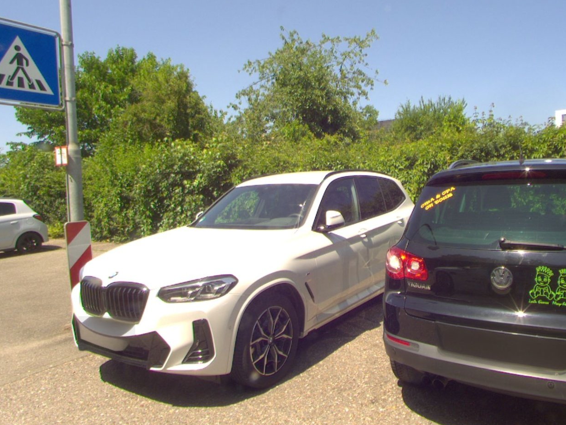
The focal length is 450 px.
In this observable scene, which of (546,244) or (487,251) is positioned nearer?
(546,244)

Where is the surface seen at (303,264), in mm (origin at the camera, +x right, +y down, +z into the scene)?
(187, 425, 3863)

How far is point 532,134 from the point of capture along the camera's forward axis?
23.9ft

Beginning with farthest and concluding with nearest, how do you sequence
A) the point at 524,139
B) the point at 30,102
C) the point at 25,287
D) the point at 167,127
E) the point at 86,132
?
the point at 86,132 > the point at 167,127 > the point at 25,287 > the point at 524,139 > the point at 30,102

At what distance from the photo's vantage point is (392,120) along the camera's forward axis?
28.4 meters

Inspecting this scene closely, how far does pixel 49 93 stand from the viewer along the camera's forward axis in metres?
5.04

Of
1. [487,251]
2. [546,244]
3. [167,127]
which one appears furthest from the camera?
[167,127]

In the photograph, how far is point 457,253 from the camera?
251 cm

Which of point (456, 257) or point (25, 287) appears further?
point (25, 287)

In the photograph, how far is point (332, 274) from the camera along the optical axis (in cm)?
420

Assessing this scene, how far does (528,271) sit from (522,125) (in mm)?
6340

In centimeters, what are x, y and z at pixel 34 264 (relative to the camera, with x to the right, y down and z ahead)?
(-538, 108, 1034)

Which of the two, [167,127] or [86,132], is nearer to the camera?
[167,127]

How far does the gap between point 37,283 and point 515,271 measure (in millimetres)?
8112

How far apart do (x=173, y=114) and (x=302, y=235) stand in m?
14.0

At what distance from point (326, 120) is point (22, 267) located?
1051 cm

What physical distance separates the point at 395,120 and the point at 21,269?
23432mm

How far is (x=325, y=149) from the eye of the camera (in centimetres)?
1143

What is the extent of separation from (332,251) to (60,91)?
342cm

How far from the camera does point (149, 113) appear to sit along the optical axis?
1690cm

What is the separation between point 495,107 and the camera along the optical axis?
744 centimetres

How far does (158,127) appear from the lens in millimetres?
17012

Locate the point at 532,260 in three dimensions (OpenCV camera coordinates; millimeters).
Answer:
(1301, 237, 2235)
